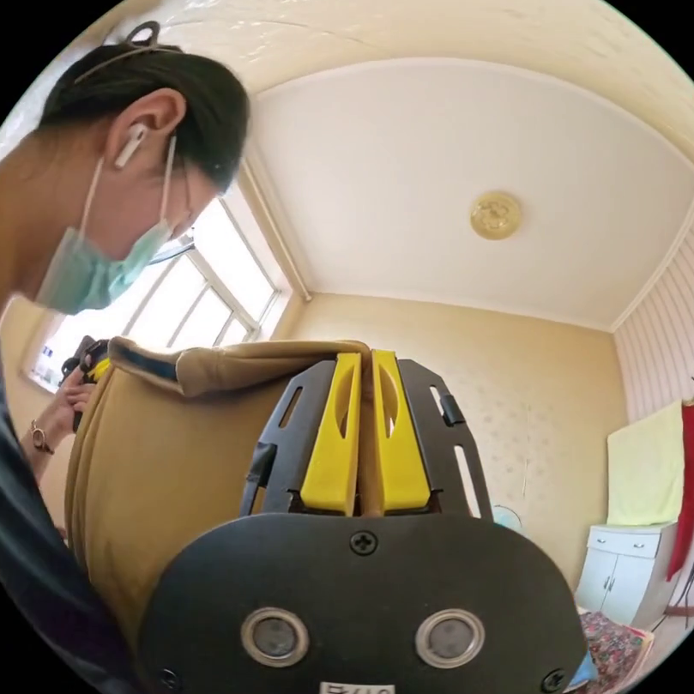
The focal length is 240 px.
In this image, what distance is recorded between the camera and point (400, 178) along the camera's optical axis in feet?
5.61

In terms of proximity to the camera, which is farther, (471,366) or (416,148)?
(471,366)

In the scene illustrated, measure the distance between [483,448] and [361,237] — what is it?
2407 mm

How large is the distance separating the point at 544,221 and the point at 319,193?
6.835ft

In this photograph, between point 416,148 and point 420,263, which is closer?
point 416,148

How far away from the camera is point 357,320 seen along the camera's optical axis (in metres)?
2.96

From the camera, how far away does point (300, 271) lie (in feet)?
10.34

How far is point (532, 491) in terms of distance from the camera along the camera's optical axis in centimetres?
150.4

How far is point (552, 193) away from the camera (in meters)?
1.22

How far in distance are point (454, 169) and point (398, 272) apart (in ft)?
4.31

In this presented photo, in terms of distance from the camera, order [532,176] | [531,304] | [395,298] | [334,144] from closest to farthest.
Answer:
[532,176] < [334,144] < [531,304] < [395,298]

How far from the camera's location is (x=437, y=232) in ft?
6.69

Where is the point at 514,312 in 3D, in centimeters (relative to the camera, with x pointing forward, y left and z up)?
(242.1, -198.6, 42.8)

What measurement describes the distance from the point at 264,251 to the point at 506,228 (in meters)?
2.53

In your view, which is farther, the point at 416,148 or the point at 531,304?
the point at 531,304

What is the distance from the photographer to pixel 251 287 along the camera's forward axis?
2776 millimetres

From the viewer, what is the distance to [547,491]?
144.8cm

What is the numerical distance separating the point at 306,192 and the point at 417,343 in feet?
6.47

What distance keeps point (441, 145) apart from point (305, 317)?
2520 millimetres

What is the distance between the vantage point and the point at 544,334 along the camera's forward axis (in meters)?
2.17

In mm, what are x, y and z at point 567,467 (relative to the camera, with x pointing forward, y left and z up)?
(1474, -2061, -1118)

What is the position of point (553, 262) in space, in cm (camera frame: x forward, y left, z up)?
(169.7, -196.9, 83.7)

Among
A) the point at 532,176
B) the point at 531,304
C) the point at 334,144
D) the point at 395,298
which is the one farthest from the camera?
the point at 395,298
